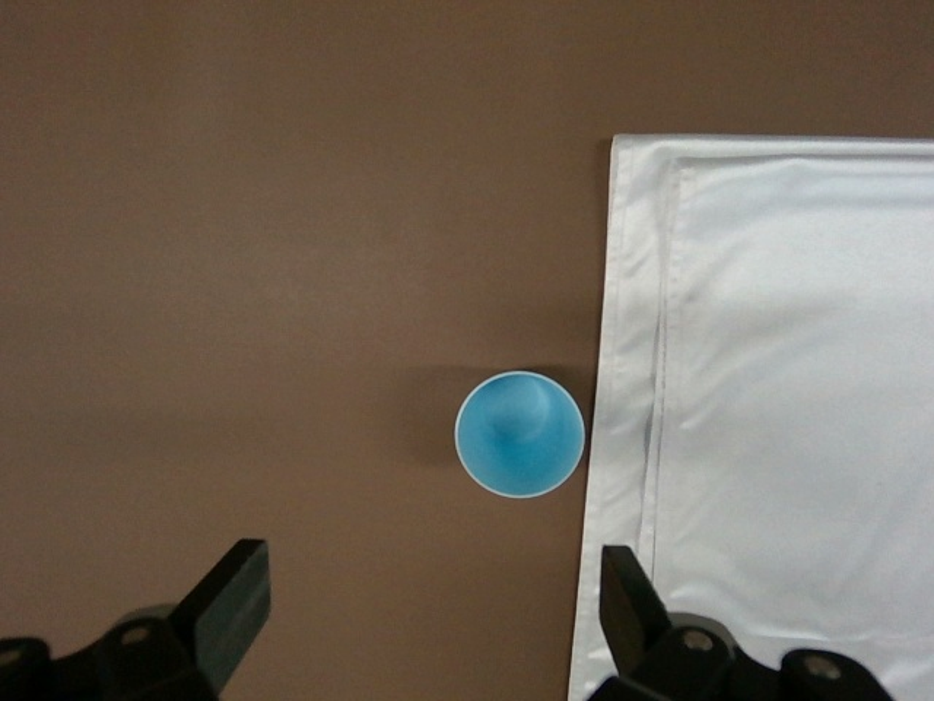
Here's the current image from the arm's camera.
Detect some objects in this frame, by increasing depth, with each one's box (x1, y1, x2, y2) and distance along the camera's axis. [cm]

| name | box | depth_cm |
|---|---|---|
| white cloth | [569, 136, 934, 701] | 41.3 |
| blue cup | [455, 371, 585, 498] | 41.8 |

